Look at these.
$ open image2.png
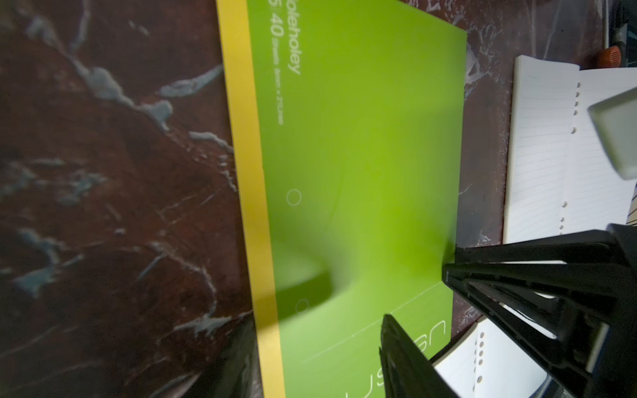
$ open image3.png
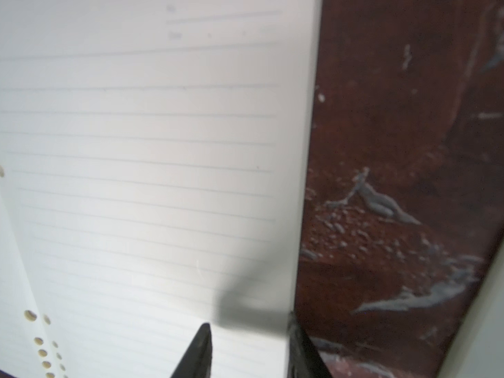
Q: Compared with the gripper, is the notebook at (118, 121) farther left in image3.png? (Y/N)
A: Y
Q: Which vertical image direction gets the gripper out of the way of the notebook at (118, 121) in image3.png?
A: Down
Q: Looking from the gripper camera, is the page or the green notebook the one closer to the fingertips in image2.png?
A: The green notebook
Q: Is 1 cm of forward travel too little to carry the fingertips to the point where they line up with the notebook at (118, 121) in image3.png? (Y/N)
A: Y
